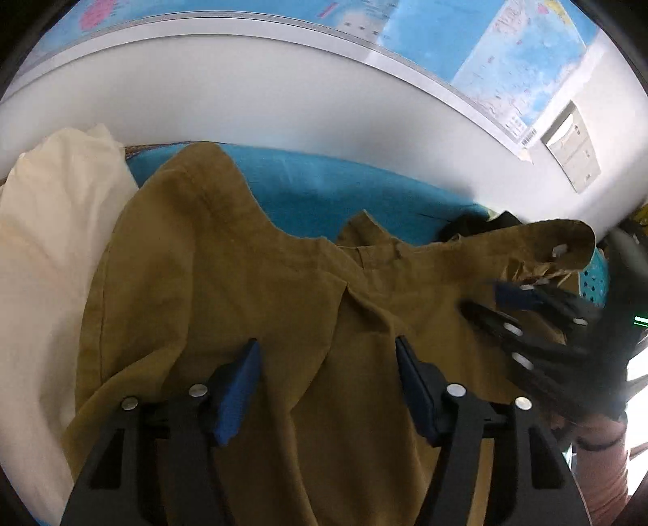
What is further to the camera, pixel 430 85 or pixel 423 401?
pixel 430 85

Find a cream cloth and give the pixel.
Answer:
(53, 243)

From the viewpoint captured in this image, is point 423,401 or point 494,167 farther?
point 494,167

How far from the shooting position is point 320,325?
4.97 inches

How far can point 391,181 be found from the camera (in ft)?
0.76

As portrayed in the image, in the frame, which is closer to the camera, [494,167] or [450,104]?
[450,104]

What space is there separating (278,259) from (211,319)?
4.9 centimetres

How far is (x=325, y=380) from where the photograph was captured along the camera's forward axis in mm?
120

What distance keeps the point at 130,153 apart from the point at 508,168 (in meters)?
0.41

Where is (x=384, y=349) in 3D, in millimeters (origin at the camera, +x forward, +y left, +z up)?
(125, -31, -37)

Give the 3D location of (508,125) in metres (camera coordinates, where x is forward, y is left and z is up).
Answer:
(0.170, -0.192, 0.160)

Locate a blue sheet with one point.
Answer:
(324, 190)

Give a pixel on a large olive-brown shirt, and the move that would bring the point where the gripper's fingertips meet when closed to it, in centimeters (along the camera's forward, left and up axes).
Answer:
(251,283), offset (-0.2, 3.9, 3.2)

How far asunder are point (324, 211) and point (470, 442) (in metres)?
0.21

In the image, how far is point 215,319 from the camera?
11.4cm

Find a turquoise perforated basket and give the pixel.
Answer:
[595, 279]

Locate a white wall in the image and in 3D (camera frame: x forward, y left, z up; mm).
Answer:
(284, 101), at (147, 30, 129)

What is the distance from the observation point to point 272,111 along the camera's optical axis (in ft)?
0.50

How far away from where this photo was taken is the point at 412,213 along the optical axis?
259mm

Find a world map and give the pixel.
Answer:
[506,45]

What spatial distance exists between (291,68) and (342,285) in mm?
150

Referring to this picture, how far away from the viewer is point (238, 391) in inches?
3.14

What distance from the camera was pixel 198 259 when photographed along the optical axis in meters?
0.12
